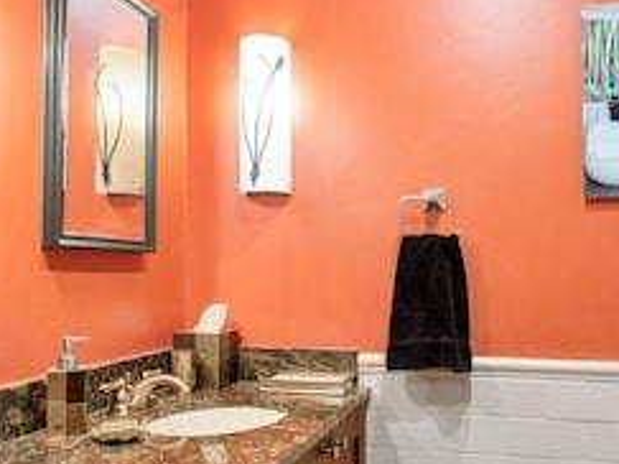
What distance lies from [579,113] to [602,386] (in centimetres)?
73

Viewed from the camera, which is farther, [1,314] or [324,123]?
[324,123]

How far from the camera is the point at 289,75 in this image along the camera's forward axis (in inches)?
75.6

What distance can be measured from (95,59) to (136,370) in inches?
29.7

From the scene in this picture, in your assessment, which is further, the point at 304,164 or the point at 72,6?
the point at 304,164

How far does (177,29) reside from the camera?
6.54ft

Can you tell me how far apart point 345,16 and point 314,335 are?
36.1 inches

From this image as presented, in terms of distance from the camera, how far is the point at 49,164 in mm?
1426

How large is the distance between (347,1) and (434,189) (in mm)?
603

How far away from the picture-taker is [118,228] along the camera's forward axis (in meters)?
1.64

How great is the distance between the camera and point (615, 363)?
159cm

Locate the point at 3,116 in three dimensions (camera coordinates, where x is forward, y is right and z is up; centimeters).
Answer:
(135, -58, 21)

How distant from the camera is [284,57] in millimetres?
1909

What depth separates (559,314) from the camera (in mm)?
1657

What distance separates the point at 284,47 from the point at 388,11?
31cm

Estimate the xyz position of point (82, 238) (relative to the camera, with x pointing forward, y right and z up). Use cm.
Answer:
(150, -49, -2)

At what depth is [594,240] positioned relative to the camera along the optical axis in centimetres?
164

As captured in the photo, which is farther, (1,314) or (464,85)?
(464,85)

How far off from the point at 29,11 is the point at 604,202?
141cm

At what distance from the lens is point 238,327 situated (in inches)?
76.1

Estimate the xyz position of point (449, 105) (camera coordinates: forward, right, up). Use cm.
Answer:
(179, 40, 34)
